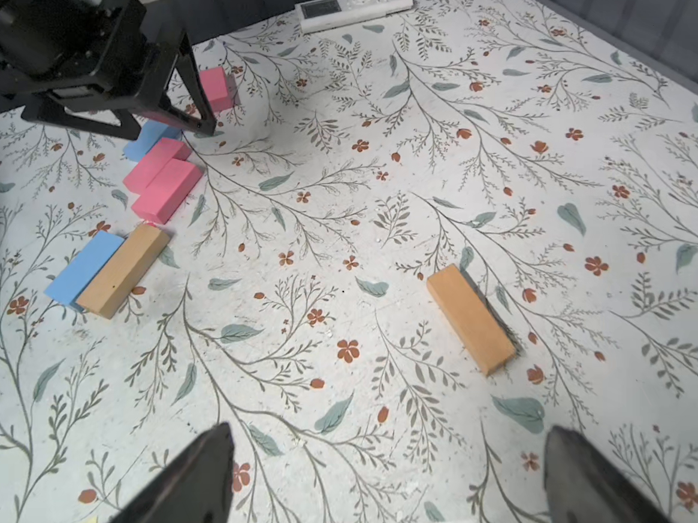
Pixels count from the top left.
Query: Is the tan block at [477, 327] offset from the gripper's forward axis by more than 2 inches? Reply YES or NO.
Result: YES
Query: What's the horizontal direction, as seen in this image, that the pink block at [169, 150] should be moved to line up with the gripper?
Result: Right
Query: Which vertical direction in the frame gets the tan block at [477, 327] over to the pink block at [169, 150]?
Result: Up
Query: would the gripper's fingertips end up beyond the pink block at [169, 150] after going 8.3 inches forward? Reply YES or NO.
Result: NO
